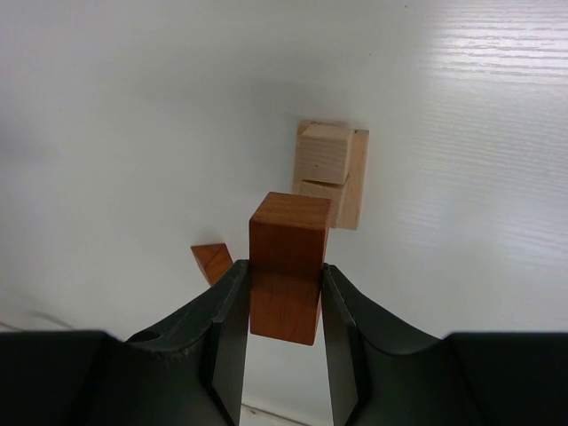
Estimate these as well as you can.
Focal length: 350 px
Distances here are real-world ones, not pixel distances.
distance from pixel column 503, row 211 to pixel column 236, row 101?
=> 0.210 metres
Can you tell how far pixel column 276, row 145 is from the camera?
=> 0.272 metres
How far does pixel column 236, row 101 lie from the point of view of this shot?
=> 0.265 metres
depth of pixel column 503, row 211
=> 0.245 metres
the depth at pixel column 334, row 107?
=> 0.246 metres
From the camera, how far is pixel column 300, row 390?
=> 0.406 metres
